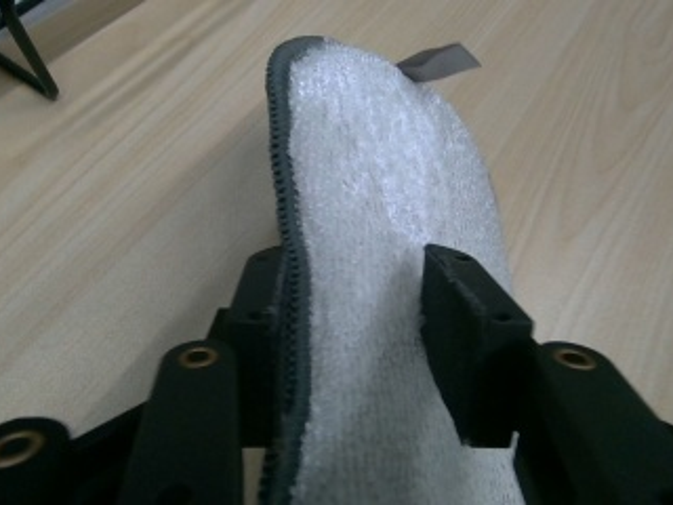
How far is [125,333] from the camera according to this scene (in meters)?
0.132

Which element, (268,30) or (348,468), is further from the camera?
(268,30)

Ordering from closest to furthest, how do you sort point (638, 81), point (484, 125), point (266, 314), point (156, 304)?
point (266, 314), point (156, 304), point (484, 125), point (638, 81)

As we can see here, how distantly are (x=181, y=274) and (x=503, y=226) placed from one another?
0.116m

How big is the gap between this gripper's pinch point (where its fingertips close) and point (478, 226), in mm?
67

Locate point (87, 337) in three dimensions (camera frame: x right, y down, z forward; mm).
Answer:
(-73, 25, 130)

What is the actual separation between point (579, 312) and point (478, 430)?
105 mm

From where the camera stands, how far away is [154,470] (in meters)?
0.047

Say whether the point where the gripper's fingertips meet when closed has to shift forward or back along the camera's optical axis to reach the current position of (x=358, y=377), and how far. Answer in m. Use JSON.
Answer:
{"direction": "back", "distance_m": 0.019}

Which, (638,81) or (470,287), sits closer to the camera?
(470,287)

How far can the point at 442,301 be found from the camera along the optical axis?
9.3 centimetres

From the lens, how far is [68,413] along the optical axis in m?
0.121

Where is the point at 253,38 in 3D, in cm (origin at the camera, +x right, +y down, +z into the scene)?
(-3.5, -9.0, 19.0)

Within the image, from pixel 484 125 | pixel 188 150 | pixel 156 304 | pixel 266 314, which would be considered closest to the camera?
pixel 266 314

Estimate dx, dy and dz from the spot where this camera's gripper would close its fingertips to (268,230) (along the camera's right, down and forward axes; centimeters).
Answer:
(-2.8, -1.5, 4.1)

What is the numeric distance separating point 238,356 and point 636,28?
0.272m

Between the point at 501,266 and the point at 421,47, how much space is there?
0.357ft

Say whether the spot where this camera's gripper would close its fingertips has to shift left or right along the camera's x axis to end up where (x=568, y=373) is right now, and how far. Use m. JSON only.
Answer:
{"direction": "right", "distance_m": 0.028}

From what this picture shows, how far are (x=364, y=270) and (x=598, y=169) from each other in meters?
0.138

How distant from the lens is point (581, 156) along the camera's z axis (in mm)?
195

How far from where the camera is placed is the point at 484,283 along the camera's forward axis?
0.285 ft

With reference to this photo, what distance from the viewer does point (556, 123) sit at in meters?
0.200

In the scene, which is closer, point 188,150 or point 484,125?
point 188,150

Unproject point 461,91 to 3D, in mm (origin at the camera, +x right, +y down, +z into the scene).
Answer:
(54, -69, 199)

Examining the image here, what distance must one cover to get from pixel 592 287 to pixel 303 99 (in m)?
0.123

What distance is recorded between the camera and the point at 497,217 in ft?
0.557

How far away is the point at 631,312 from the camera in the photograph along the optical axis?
167 millimetres
